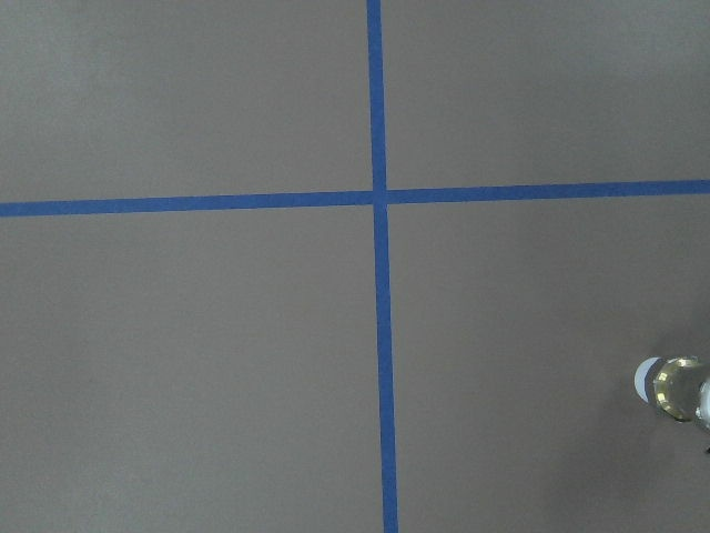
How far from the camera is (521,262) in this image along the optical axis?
363mm

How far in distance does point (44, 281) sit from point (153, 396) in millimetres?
112

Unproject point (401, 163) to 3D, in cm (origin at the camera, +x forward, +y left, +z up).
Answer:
(36.5, -3.3, 7.4)

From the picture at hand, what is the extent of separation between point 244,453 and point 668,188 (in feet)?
1.156

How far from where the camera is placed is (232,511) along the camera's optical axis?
0.357 m

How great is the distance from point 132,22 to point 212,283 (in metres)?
0.194

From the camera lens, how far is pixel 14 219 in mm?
363

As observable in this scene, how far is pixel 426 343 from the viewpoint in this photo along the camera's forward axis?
0.361 metres

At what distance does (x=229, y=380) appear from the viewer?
0.360 metres

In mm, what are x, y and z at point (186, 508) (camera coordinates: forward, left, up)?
(357, 117, -166)

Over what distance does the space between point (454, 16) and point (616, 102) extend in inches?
5.18

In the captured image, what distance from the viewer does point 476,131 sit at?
367mm

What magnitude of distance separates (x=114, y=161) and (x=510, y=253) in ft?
0.941

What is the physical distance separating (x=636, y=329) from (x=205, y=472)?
1.039 feet

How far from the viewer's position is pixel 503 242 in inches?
14.30

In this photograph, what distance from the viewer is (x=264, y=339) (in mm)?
361

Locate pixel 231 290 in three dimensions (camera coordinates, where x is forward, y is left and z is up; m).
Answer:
(0.362, 0.087, -0.015)

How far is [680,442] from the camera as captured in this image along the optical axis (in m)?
0.357
